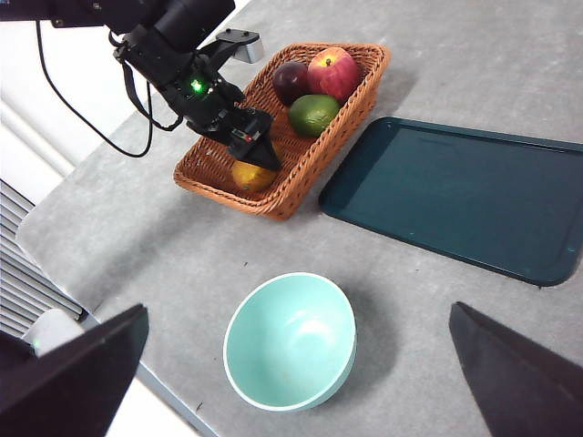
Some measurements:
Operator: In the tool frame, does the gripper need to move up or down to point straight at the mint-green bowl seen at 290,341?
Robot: In the tool frame, the vertical direction toward the mint-green bowl seen at 290,341 is down.
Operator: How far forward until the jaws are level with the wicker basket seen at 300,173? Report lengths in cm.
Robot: In the pointing direction, the distance still to close between the jaws and the wicker basket seen at 300,173 is 33.8 centimetres.
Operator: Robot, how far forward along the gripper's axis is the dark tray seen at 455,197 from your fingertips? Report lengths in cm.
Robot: The approach depth from the fingertips to the dark tray seen at 455,197 is about 30.6 centimetres.
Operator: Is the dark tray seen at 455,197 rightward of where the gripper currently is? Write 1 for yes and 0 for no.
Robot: 1
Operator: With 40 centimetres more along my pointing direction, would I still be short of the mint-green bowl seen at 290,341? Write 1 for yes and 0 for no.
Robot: 0
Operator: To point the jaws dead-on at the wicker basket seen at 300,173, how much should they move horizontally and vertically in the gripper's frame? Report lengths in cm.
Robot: The in-plane displacement from the gripper axis to the wicker basket seen at 300,173 amounts to 0.1 centimetres to the right and 4.7 centimetres down.
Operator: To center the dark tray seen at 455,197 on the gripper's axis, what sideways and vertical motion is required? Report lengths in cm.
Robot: The alignment correction needed for the dark tray seen at 455,197 in the gripper frame is 16.4 centimetres to the right and 6.4 centimetres down.
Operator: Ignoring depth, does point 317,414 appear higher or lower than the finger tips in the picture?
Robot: Point 317,414 is lower in the picture.
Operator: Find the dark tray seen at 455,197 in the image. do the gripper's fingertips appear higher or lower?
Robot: In the image, the gripper's fingertips appear lower than the dark tray seen at 455,197.
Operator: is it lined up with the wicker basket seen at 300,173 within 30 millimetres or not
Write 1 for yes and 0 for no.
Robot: 0
